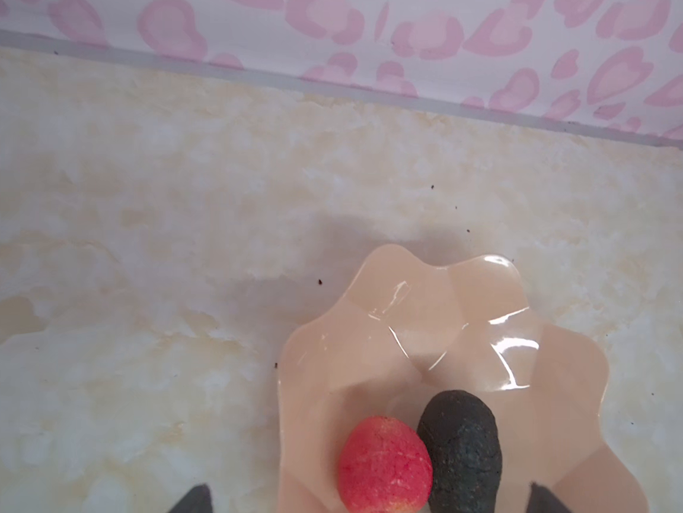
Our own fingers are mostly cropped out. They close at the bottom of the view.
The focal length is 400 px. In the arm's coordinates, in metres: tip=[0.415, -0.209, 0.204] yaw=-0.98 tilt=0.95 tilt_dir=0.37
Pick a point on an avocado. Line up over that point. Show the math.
Avocado: at (458, 431)
Going straight down, the gripper lands at: (287, 501)
Gap right in the picture ≈ 0.101 m
Gap up in the picture ≈ 0.034 m
Picture right, in the arm's axes = (cos(yaw), sin(yaw)) = (cos(-0.98), sin(-0.98)) = (0.557, -0.830)
Picture up, in the arm's axes = (-sin(yaw), cos(yaw)) = (0.830, 0.557)
Move = gap right * picture right + gap up * picture up = 0.101 * (0.557, -0.830) + 0.034 * (0.830, 0.557) = (0.084, -0.065) m
Target = tip + move = (0.415, -0.209) + (0.084, -0.065) = (0.499, -0.274) m
Distance to move = sqrt(0.084^2 + (-0.065)^2) = 0.106 m
Lined up before moving (within 0.02 m)? 0.106 >= 0.02, so no
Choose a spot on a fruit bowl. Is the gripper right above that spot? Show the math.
Fruit bowl: at (425, 330)
Going straight down, the gripper lands at: (287, 501)
Gap right in the picture ≈ 0.102 m
Gap up in the picture ≈ 0.110 m
Picture right, in the arm's axes = (cos(yaw), sin(yaw)) = (cos(-0.98), sin(-0.98)) = (0.557, -0.830)
Picture up, in the arm's axes = (-sin(yaw), cos(yaw)) = (0.830, 0.557)
Move = gap right * picture right + gap up * picture up = 0.102 * (0.557, -0.830) + 0.110 * (0.830, 0.557) = (0.148, -0.023) m
Target = tip + move = (0.415, -0.209) + (0.148, -0.023) = (0.563, -0.232) m
Distance to move = sqrt(0.148^2 + (-0.023)^2) = 0.150 m
Lined up (within 0.02 m)? 0.150 >= 0.02, so no
